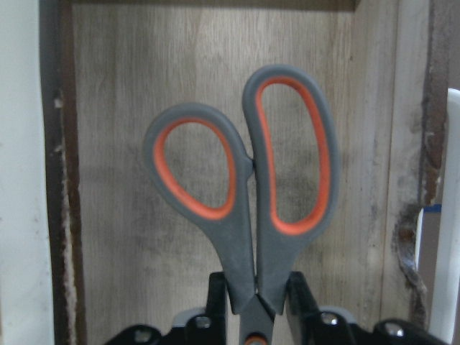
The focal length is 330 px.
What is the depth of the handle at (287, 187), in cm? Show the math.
Real span ≈ 3.6 cm
Opposite edges: (257, 190), (338, 183)
Span in pixels = √((338 - 257)² + (190 - 183)²) = 81 px
Depth = focal length · real span / span in pixels = 330 · 3.6 / 81 = 14.7 cm
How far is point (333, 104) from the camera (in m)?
0.221
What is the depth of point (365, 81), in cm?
20.6
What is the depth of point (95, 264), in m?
0.228
